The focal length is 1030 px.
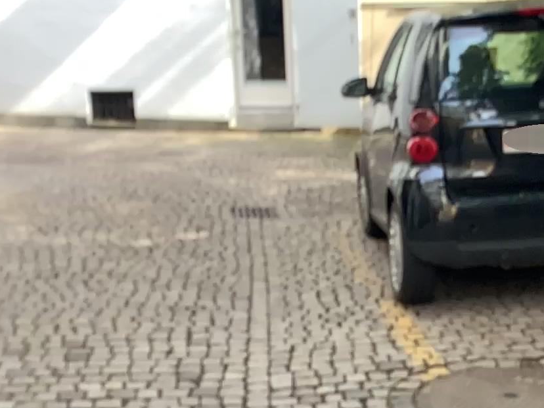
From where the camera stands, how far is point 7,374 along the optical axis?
424cm

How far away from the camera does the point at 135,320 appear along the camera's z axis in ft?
16.4

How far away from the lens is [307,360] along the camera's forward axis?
14.3 feet

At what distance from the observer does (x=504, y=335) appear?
4.52 meters

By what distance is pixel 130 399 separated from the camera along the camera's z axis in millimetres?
3954

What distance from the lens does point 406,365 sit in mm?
4238
